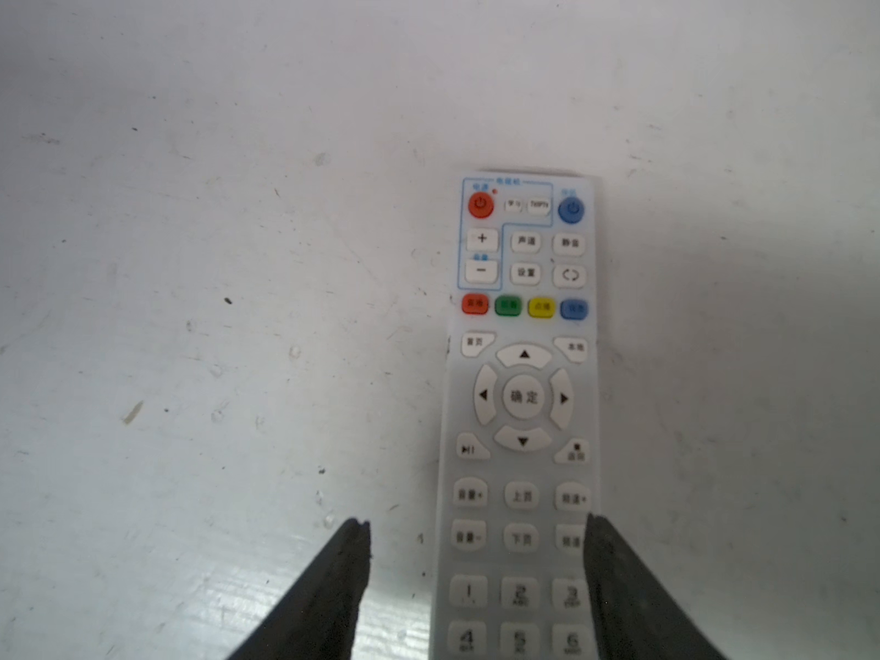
Question: lateral delta fingertips to the remote control
Answer: Right by 0.6 inches.

Question: Would moving the gripper 0.5 inches in its pointing direction leave it still before the remote control?
Answer: Yep.

Question: I'm the arm. In my wrist camera, how far is the remote control above or below where I'm pointing?
Answer: Up by 0.3 inches.

